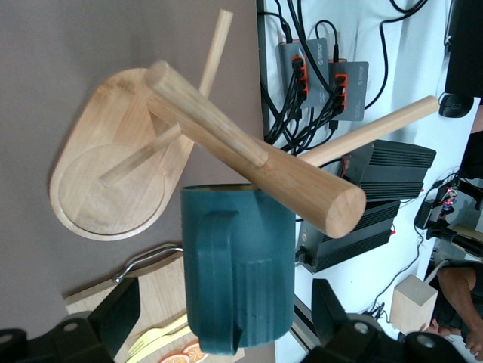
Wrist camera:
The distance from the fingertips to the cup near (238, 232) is 4cm.
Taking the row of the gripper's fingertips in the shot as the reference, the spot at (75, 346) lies below it.
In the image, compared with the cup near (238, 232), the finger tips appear lower.
